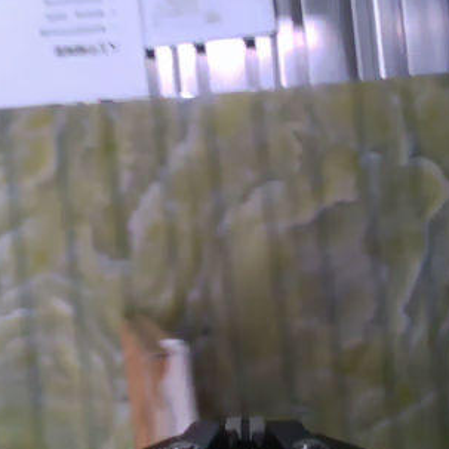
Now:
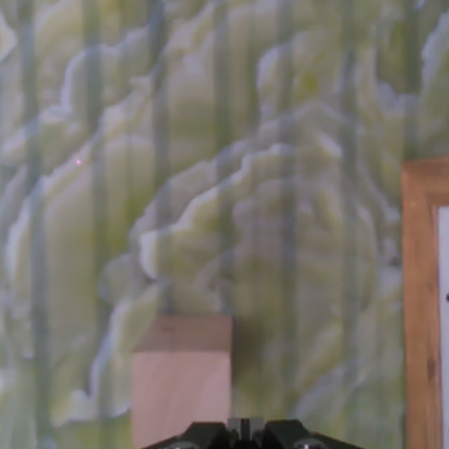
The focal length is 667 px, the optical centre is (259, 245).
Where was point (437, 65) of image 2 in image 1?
[143, 235]
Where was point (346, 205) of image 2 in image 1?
[79, 353]
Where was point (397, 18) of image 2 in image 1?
[106, 202]
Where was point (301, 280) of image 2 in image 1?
[47, 418]
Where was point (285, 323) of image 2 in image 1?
out of view
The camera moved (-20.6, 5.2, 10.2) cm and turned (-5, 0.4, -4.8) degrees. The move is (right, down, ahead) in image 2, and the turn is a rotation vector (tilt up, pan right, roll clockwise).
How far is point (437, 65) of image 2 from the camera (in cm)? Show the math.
Same point in image 1: (143, 235)
Lens distortion: small
Without the rotation = (143, 235) rotated by (5, -0.4, 4.8) degrees = (141, 167)
Parallax in x = 141 - 437 = -296 px
Pixels from centre = 141 - 259 = -118 px
Depth = (focal length · move right - pixels from centre · move ahead) / parallax = (667 · (-20.6) - (-118) · 10.2) / (-296) = (-13740.2 - (-1203.6)) / (-296) = -12536.6 / (-296) = 42.4 cm
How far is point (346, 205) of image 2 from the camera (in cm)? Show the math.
Same point in image 1: (79, 353)
Lens distortion: small
Without the rotation = (79, 353) rotated by (5, -0.4, 4.8) degrees = (70, 279)
Parallax in x = 70 - 346 = -276 px
Pixels from centre = 70 - 259 = -189 px
Depth = (focal length · move right - pixels from centre · move ahead) / parallax = (667 · (-20.6) - (-189) · 10.2) / (-276) = (-13740.2 - (-1927.8)) / (-276) = -11812.4 / (-276) = 42.8 cm
